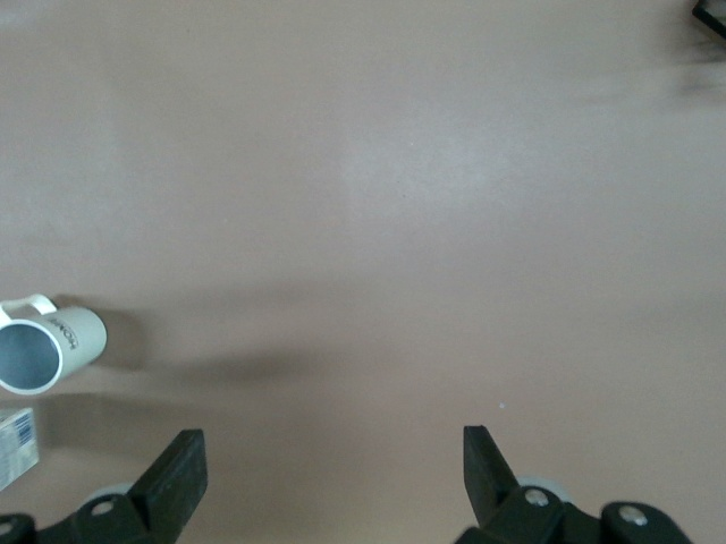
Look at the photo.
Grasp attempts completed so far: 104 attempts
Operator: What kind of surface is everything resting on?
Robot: It is a smooth, plain greyish-beige surface with a slight sheen.
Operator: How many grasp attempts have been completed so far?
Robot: So far, 104 grasp attempts have been completed.
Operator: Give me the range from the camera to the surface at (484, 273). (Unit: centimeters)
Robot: The camera is 56.5 cm from the surface at (484, 273).
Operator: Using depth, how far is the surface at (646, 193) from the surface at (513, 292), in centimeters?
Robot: Approximately 21.0 cm.
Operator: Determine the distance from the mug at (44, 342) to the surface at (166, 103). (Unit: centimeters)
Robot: Best guess: 31.3 cm.
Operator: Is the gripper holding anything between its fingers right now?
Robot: No, there is nothing between the gripper's fingers.
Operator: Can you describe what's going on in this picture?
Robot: A robot's two dark gripper fingers reach in from the bottom edge over a mostly empty, greyish-beige surface. A white mug lies on its side at the left, with part of a small pale box just below it. A bit of a black object peeks in at the top right corner.
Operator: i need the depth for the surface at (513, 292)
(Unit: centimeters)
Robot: I'd say 56.9 cm.
